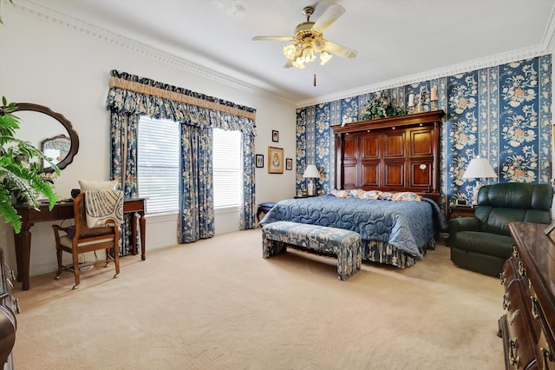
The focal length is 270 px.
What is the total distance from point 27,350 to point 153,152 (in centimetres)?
286

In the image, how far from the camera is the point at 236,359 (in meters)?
1.65

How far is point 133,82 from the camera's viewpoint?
3709 mm

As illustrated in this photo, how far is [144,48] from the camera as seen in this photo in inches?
151

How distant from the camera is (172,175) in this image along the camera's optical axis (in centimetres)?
434

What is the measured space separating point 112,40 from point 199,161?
2.02m

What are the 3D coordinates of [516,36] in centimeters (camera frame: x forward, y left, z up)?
(358, -320, 198)

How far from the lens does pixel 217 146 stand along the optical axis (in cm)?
504

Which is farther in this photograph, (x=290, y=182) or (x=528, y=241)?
(x=290, y=182)

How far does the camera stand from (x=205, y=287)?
8.87ft

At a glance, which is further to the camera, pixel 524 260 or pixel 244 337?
pixel 244 337

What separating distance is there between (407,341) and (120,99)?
13.4 ft

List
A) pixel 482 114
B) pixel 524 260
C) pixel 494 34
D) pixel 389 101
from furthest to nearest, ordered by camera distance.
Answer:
pixel 389 101 > pixel 482 114 > pixel 494 34 > pixel 524 260

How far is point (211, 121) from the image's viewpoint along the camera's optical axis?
4684 mm

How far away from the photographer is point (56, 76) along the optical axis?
3.13m

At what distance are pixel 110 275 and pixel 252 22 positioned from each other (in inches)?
133

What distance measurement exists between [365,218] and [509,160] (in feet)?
8.72

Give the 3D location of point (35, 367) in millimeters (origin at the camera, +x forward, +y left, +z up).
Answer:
(1569, 1422, -1071)

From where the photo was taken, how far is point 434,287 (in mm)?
2686

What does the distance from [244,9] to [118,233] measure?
112 inches

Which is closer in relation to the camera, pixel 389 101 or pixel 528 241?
pixel 528 241

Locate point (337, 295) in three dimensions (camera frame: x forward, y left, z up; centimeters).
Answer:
(252, -57, -104)

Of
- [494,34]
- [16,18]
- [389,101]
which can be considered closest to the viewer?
[16,18]
